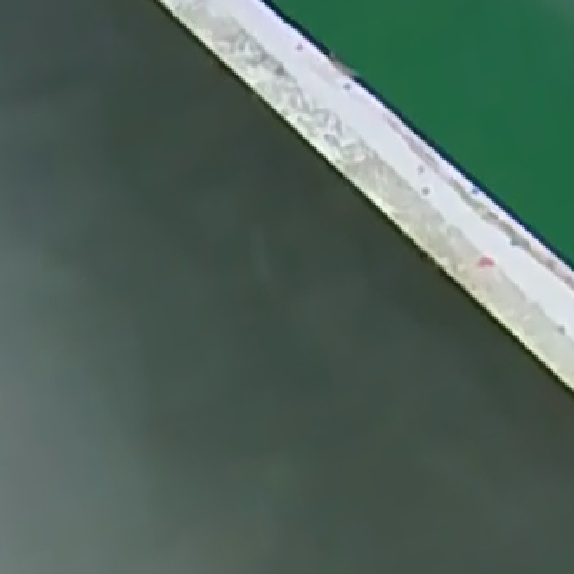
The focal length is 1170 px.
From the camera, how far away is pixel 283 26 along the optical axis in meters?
0.473

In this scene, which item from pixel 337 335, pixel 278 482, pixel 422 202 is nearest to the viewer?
pixel 278 482

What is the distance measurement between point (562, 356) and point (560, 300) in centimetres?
2.3

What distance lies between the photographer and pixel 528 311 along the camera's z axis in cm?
37.7

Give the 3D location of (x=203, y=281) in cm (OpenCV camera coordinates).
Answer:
(-2.6, -0.2, 37.2)

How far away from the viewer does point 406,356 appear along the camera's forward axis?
360mm

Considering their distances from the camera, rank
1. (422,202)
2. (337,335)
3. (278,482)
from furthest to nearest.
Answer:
(422,202), (337,335), (278,482)

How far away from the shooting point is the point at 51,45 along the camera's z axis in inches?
17.77

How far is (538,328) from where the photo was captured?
372mm

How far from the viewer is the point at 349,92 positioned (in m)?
0.451

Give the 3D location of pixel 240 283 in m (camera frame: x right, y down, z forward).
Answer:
(-0.015, -0.001, 0.374)

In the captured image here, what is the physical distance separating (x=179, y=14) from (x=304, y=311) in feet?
0.548

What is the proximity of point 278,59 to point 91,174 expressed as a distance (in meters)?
0.101

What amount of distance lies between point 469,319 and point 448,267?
2.2 cm

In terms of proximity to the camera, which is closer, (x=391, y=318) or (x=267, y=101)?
(x=391, y=318)

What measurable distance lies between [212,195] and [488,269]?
9.6cm

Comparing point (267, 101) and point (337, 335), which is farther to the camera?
point (267, 101)

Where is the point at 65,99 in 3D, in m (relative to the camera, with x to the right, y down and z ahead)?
(-0.083, -0.070, 0.432)

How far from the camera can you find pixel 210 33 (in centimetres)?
46.7

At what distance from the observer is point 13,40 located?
448 mm

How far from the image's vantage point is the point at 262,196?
0.403m

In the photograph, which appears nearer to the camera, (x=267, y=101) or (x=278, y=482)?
(x=278, y=482)
